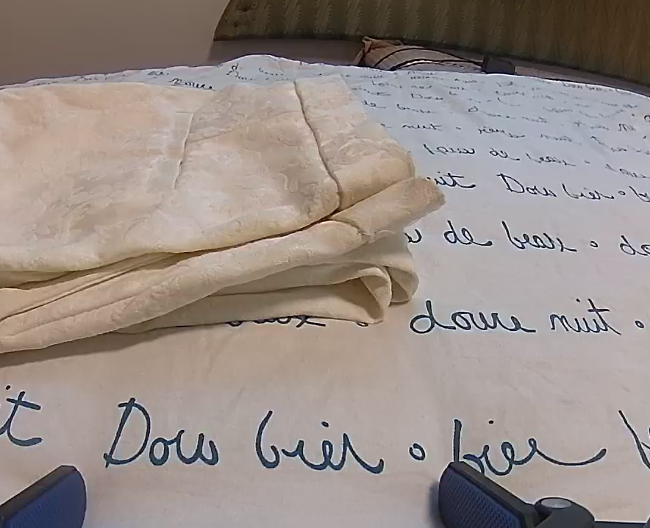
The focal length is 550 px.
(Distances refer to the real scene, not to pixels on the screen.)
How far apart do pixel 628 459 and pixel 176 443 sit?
5.56 inches

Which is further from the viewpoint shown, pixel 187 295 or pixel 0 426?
pixel 187 295

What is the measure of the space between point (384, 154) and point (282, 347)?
9.1cm

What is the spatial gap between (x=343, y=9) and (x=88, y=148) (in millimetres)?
1263

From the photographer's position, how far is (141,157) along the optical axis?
273mm

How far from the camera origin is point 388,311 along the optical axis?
0.704ft

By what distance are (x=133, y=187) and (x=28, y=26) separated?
149.0 centimetres

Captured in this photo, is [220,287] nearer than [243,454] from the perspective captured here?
No

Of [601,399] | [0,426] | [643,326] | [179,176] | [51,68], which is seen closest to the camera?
[0,426]

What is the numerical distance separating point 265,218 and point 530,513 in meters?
0.150

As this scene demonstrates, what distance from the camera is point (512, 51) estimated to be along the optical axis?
4.659 feet

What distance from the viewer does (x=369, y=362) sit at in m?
0.186

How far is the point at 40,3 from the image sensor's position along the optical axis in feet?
4.281

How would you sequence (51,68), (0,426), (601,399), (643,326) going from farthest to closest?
(51,68) → (643,326) → (601,399) → (0,426)

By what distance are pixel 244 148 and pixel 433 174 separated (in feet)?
0.423

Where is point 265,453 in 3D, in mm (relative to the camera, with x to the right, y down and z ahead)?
(-17, 53, 148)

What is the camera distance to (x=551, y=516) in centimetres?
8.1

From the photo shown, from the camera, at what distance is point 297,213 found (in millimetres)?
213

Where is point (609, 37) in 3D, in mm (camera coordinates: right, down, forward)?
(852, -697, 1385)

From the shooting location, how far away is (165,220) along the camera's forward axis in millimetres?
209

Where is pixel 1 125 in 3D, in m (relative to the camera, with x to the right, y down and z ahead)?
(-0.185, -0.088, 0.276)

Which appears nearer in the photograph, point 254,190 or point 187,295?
point 187,295

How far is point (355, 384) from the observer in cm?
17.6
